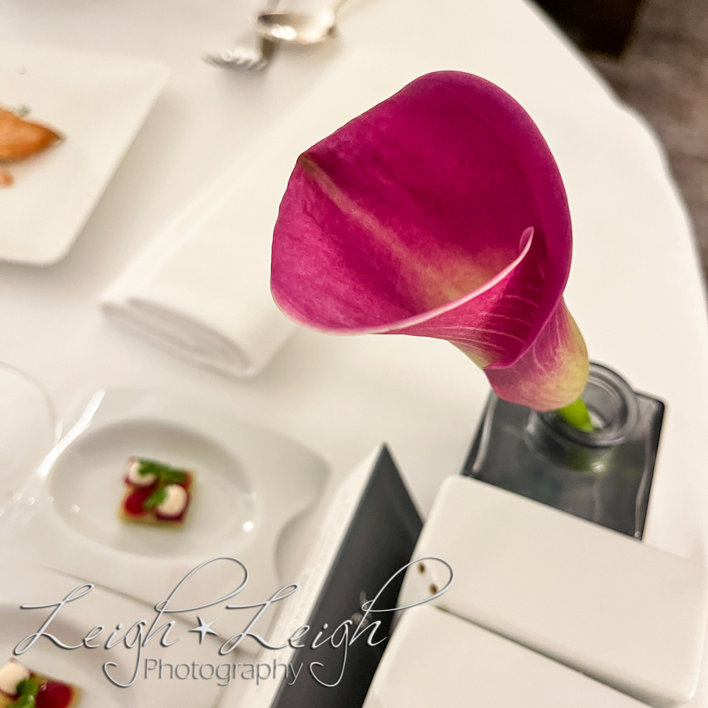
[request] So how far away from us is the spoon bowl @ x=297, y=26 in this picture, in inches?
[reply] 22.6 in.
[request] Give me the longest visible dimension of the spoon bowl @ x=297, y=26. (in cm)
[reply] 5.8 cm.
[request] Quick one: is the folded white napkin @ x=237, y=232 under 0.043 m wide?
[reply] Nope.
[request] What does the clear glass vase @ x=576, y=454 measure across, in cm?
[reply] 6.6 cm.
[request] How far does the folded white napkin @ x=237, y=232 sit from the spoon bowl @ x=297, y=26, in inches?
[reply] 9.1 in.
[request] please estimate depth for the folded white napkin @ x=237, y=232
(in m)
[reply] 0.418 m.
